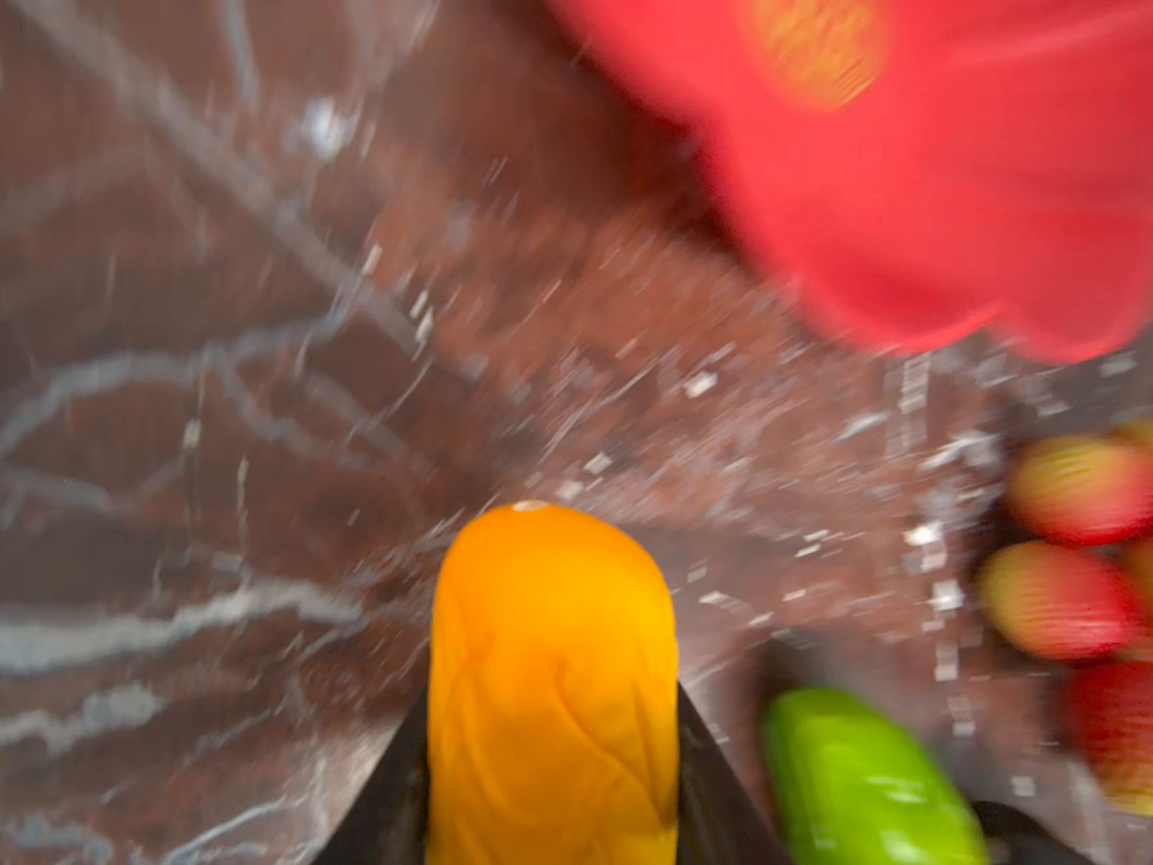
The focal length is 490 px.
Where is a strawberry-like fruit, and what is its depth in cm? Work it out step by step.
Position in the image: (1061, 602)
Endpoints: (1046, 657), (1071, 549)
Size in pixels = √((1071 - 1046)² + (657 - 549)²) = 111 px
Physical size ≈ 3.6 cm
Distance from the camera = focal length · physical size / size in pixels = 490 · 3.6 / 111 = 15.9 cm
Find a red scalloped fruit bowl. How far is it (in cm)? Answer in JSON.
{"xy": [960, 160], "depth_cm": 18.2}
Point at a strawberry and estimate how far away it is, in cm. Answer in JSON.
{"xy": [1085, 494], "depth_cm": 16.5}
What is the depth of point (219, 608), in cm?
11.5
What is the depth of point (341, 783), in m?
0.12
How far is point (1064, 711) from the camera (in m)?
0.16
